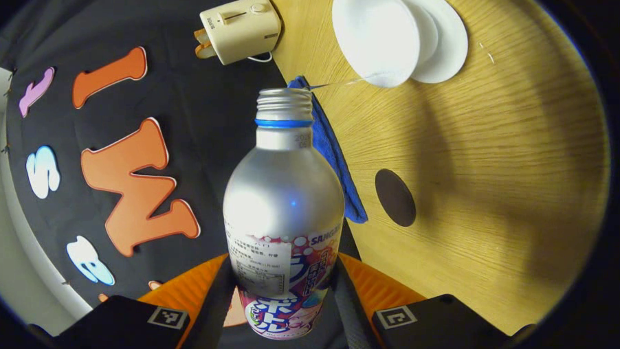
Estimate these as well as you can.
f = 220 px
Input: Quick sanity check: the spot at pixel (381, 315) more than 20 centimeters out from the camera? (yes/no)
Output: No.
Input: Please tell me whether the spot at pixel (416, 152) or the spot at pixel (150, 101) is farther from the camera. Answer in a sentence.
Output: The farther one is the spot at pixel (150, 101).
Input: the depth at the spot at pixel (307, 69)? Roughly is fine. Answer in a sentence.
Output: I'd say 41 centimeters.
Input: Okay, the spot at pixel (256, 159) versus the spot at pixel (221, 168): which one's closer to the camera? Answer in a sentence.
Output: The spot at pixel (256, 159) is closest.
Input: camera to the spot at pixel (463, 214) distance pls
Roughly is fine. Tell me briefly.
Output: 19 centimeters, roughly.
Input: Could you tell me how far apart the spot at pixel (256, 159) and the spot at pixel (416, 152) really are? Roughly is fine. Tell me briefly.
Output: Approximately 20 centimeters.
